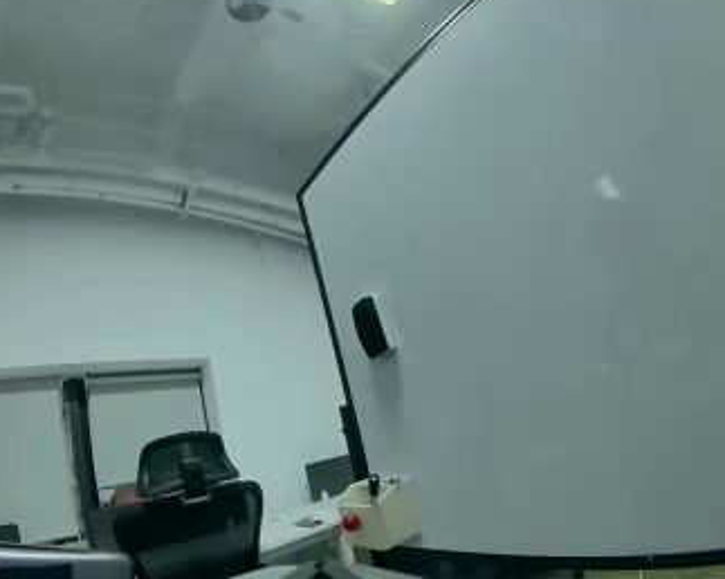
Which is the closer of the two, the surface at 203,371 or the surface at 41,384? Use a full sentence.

Between the surface at 203,371 and the surface at 41,384, the one closer to the camera is the surface at 41,384.

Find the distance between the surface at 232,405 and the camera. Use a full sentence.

The surface at 232,405 lies at roughly 6.4 feet from the camera.

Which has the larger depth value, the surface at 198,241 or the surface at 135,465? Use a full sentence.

Between the surface at 135,465 and the surface at 198,241, the one that lies farther from the camera is the surface at 198,241.

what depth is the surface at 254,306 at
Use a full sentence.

Measured from the camera, the surface at 254,306 is 8.0 feet away.

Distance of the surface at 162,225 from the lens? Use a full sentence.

From the viewpoint of this photo, the surface at 162,225 is 7.3 feet away.

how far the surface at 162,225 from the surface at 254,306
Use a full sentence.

Between the surface at 162,225 and the surface at 254,306, the distance is 2.9 feet.

